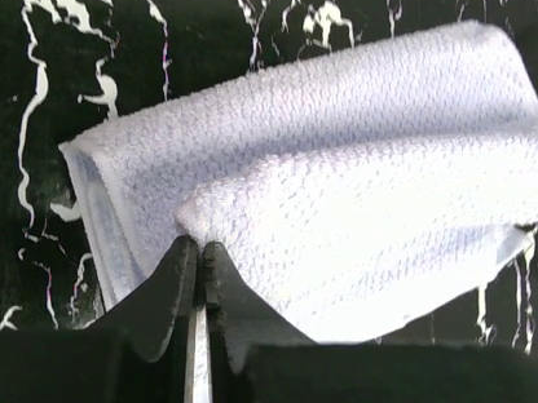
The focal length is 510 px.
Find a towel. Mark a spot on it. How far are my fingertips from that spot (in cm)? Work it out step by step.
Where the fingertips would meet: pixel (202, 257), depth ≈ 14.9 cm
Towel: pixel (366, 180), depth ≈ 18.4 cm
Forward = object depth - fingertip depth = 18.4 - 14.9 = 3.5 cm
Right of the fingertips ≈ 6.0 cm
Down from the fingertips ≈ -2.4 cm
Total distance = sqrt(forward^2 + right^2 + down^2) = sqrt(3.5^2 + 6.0^2 + (-2.4)^2) = 7.3 cm
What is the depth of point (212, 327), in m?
0.086
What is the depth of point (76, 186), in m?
0.190
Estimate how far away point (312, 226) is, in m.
0.173
